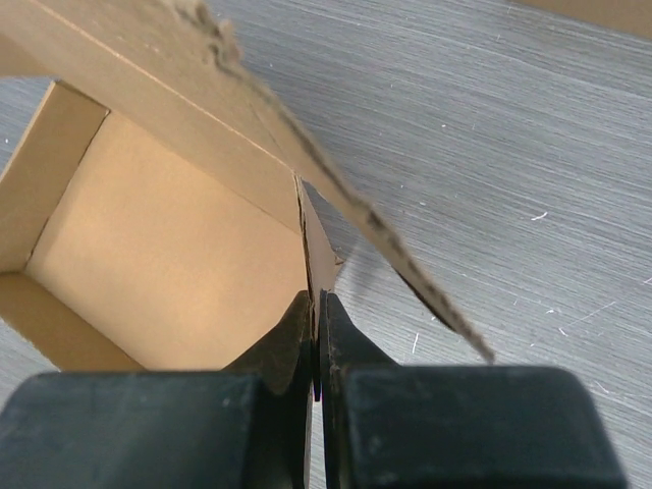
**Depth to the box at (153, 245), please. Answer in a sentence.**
Seen from the camera, the box at (153, 245) lies at a depth of 0.357 meters.

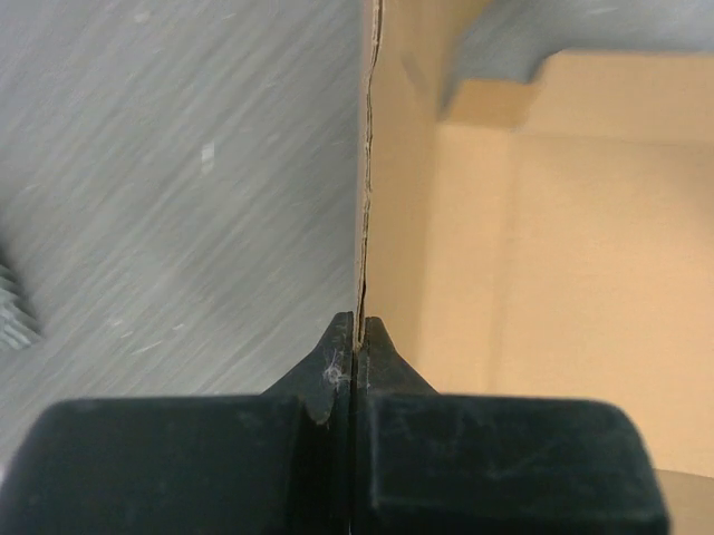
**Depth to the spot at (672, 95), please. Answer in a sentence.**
Seen from the camera, the spot at (672, 95) lies at a depth of 0.310 meters.

